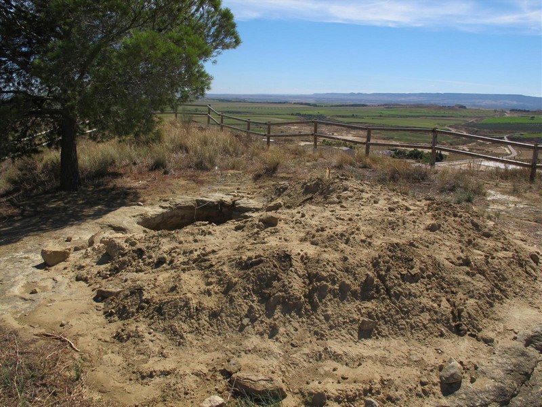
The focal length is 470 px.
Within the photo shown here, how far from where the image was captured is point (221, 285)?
498cm

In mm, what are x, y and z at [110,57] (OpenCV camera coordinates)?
(-2731, -2489, 8062)

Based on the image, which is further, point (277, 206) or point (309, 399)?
point (277, 206)

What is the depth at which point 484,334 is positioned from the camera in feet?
14.8

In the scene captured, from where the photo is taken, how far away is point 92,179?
10578 mm

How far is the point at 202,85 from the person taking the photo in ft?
31.0

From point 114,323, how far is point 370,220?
3.28m

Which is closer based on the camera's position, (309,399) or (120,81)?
(309,399)

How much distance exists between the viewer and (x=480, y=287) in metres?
5.00

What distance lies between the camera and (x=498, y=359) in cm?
425

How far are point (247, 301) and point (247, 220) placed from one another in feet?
6.52

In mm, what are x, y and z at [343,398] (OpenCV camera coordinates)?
(587, 1570, 3812)

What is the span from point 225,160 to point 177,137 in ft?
6.78

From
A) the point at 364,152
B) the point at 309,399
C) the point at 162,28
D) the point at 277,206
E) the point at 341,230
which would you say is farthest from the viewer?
the point at 364,152

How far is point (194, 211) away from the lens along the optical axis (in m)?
8.34

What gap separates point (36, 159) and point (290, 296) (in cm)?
916

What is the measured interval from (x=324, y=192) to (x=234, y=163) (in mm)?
4857

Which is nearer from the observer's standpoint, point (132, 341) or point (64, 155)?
point (132, 341)

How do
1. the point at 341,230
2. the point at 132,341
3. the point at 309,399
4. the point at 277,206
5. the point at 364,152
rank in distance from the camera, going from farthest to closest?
the point at 364,152 > the point at 277,206 > the point at 341,230 > the point at 132,341 > the point at 309,399

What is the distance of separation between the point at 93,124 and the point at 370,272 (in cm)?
626

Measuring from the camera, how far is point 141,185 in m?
10.1

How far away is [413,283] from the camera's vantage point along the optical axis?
16.2 ft

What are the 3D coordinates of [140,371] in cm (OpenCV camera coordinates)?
(-113, 146, 411)
